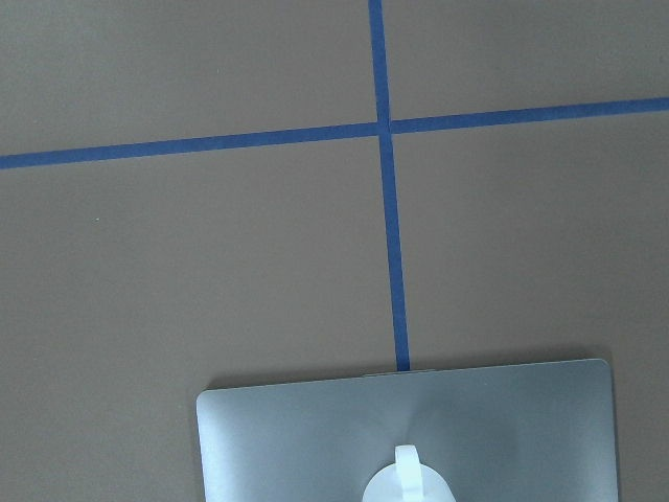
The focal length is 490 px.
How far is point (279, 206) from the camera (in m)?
0.368
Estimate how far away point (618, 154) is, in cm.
35.9
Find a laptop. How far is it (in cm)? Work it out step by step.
Pixel: (315, 439)
Edges: (199, 430), (615, 430)
Span in pixels = 615 - 199 = 416 px
True span: about 31.0 cm
Depth = focal length * true span / span in pixels = 490 * 31.0 / 416 = 36.5 cm
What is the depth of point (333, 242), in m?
0.368
